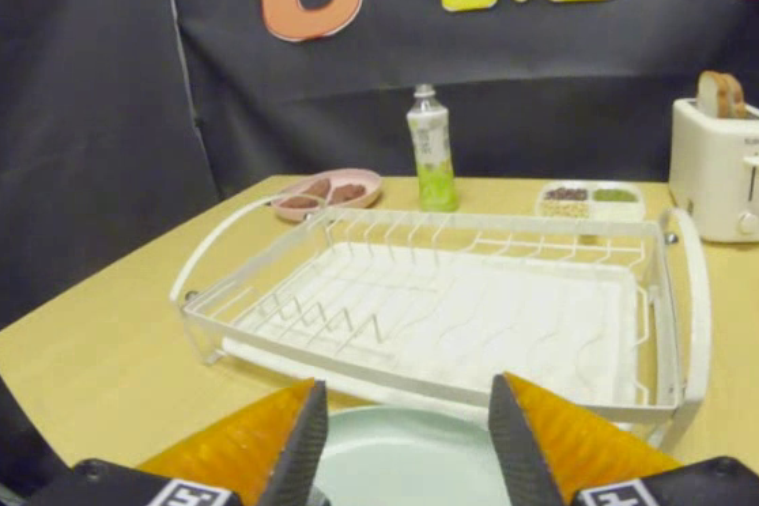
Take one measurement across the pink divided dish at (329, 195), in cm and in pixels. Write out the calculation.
Real size ≈ 21.4 cm
Edge pixels: (271, 206), (381, 181)
Size in the image = sqrt((381 - 271)^2 + (206 - 181)^2) = 113 px
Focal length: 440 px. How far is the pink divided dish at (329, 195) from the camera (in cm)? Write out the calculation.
Depth = focal length * real size / size in the image = 440 * 21.4 / 113 = 83.3 cm
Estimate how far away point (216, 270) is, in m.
0.546
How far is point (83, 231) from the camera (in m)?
0.782
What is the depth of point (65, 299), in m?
0.495
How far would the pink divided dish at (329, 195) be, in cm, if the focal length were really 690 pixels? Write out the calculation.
Depth = focal length * real size / size in the image = 690 * 21.4 / 113 = 130.7 cm
